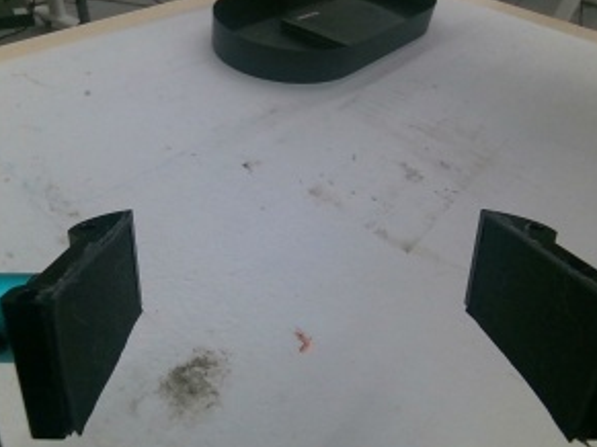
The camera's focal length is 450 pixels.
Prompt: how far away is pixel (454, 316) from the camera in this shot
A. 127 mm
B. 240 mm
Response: B. 240 mm

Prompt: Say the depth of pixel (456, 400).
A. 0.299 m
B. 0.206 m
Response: B. 0.206 m

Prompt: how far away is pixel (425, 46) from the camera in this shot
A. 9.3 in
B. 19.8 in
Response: B. 19.8 in

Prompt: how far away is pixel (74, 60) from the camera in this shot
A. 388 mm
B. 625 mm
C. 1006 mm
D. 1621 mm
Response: A. 388 mm

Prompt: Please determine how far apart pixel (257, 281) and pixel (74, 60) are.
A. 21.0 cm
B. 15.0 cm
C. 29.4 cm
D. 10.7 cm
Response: C. 29.4 cm

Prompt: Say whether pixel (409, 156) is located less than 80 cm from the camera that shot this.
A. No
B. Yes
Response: B. Yes

